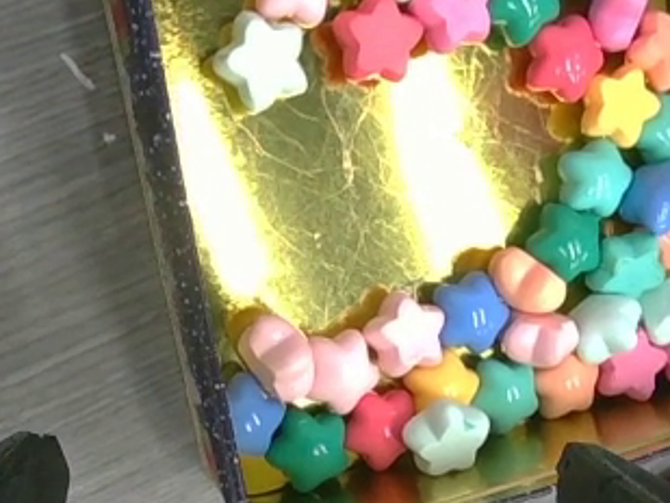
What is the depth value of point (614, 354)? Give it in cm.

26.0 cm

Please verify whether the lens is less than 11 cm from point (170, 293). Reply YES or NO.

NO

For this image, determine the depth of point (668, 430). Give it in cm.

24.3 cm

Work out how far point (33, 124) is from the camera's viewpoint. Give it in cm.

22.0 cm

Where along the depth axis is point (387, 478), counting from the camera? Give it in cm.

23.5 cm

From the camera, how far is point (480, 276)? Give it in cm.

25.0 cm

dist point (387, 478) to point (614, 354)? Give it in cm.

8.2 cm

